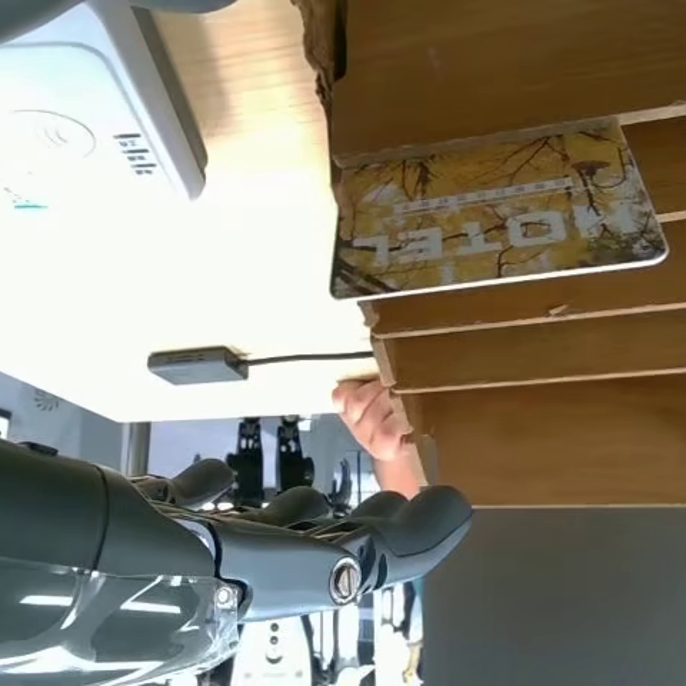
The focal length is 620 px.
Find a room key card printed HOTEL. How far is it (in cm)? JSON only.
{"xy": [529, 207], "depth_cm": 11.5}
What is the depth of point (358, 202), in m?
0.131
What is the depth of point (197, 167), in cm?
24.1
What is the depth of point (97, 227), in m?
0.318
